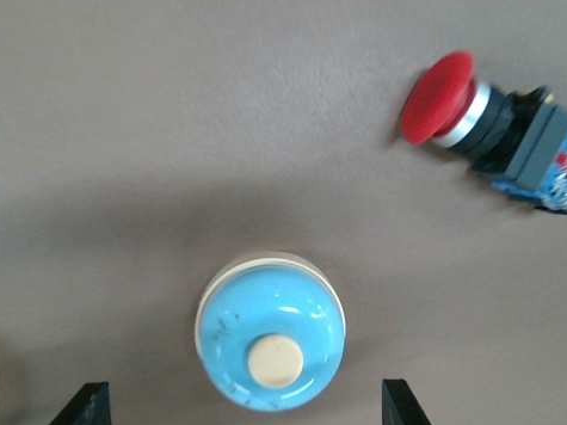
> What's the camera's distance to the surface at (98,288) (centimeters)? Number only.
19.5
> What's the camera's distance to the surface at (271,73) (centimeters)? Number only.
18.9
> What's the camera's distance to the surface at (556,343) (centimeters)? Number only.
21.4
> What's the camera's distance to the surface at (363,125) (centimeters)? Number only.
19.5
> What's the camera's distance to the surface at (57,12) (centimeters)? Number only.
18.1
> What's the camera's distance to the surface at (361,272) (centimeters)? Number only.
20.3
